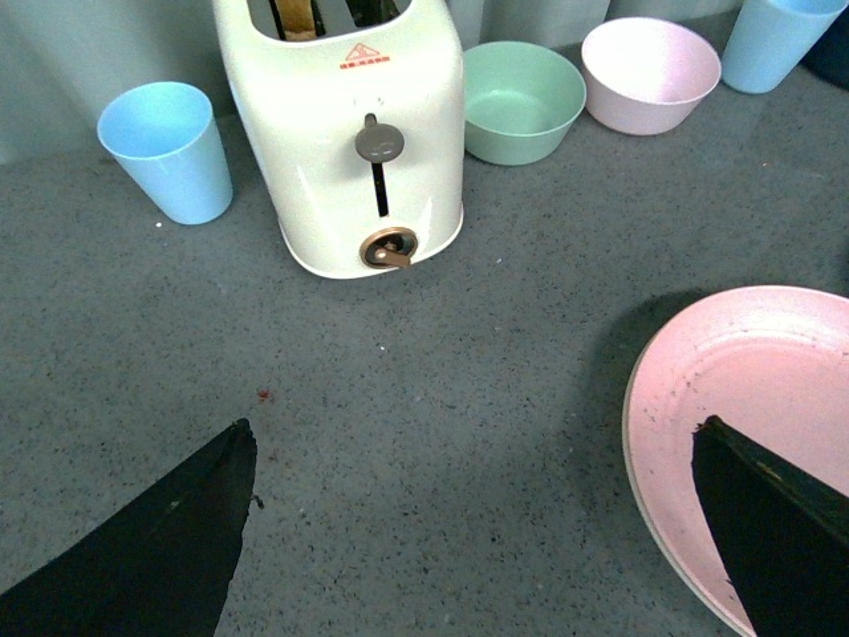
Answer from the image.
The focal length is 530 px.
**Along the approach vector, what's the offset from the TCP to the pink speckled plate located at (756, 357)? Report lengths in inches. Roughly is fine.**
~9 in

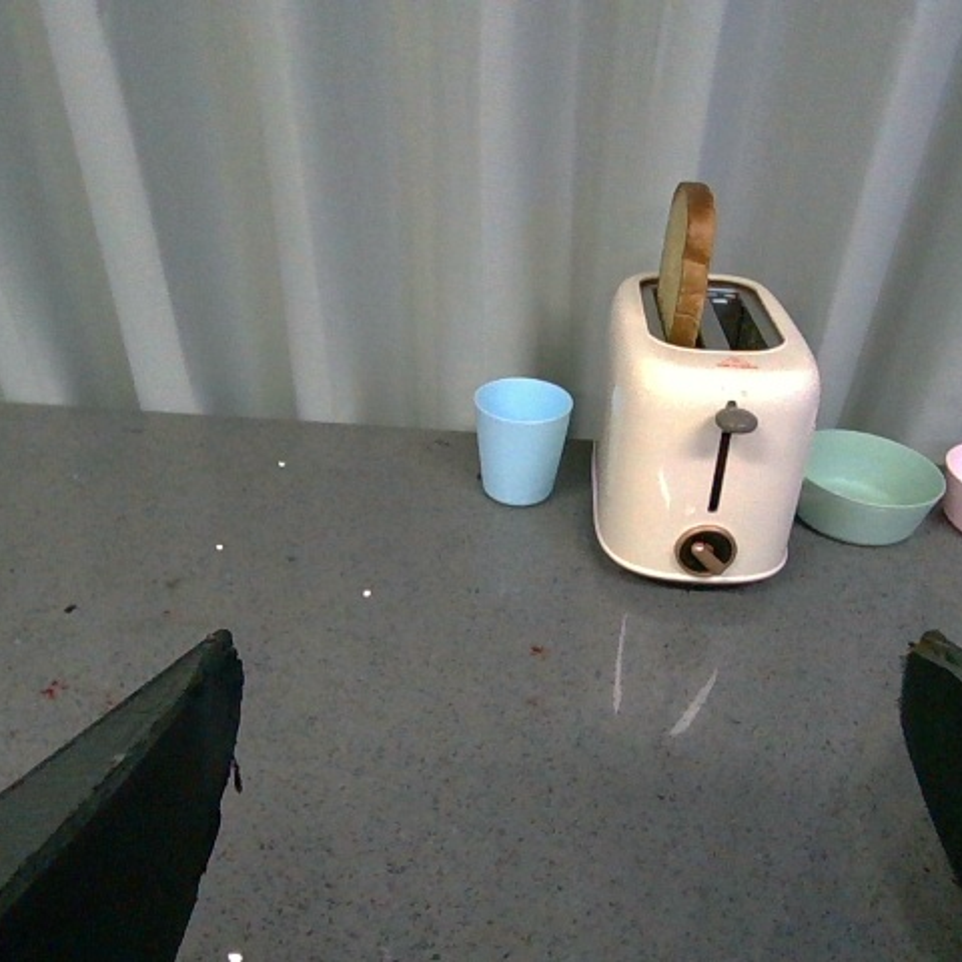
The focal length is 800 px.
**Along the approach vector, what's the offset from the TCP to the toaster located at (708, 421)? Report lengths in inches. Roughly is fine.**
~14 in

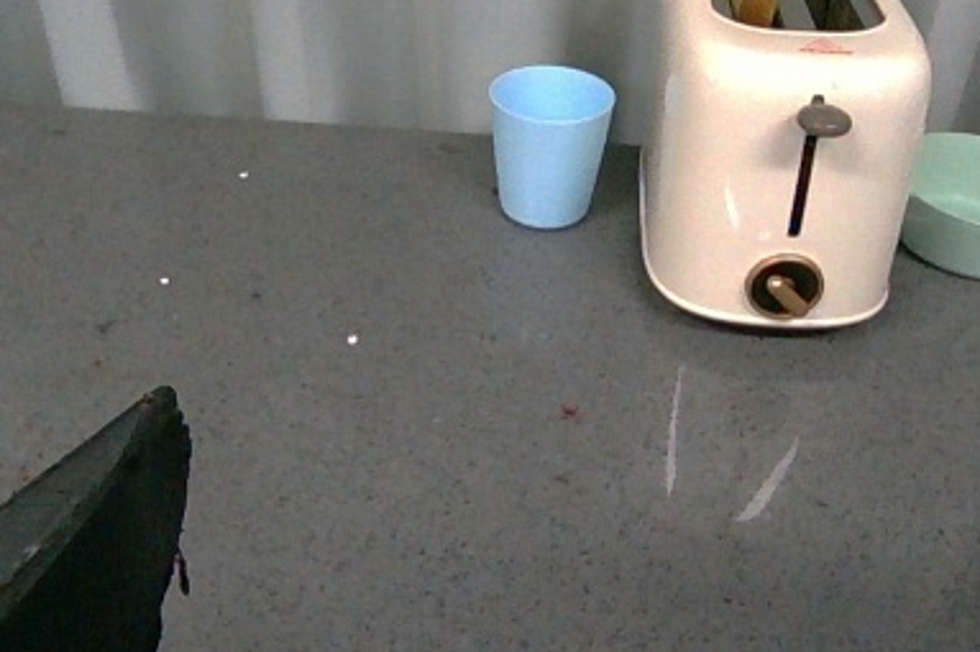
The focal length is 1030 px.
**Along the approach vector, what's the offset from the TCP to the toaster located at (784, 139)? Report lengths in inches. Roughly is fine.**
~14 in

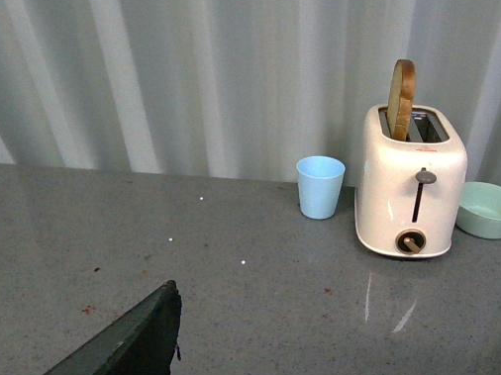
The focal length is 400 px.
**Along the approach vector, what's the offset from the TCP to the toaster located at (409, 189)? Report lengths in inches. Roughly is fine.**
~14 in

